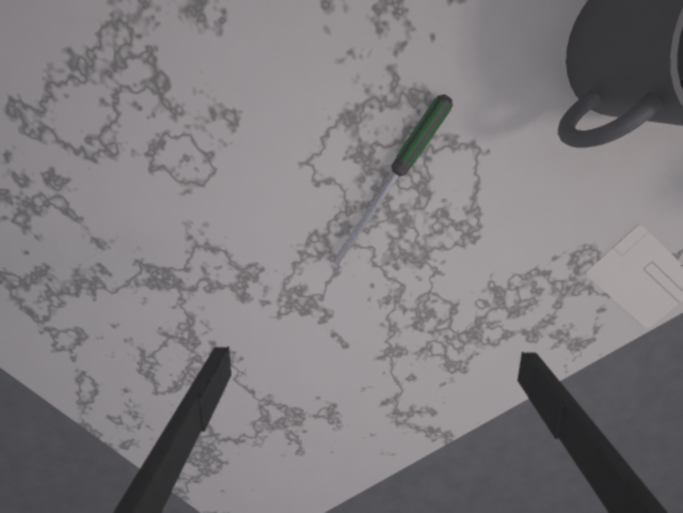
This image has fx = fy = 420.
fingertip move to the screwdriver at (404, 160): Right by 2.8 cm; up by 5.9 cm; forward by 15.9 cm.
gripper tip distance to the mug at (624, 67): 20.9 cm.
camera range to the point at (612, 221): 31.9 cm.
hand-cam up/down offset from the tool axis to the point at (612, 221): Up by 1.2 cm.
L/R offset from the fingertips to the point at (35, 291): Left by 25.8 cm.
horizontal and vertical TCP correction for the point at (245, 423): Left by 10.5 cm; down by 18.4 cm.
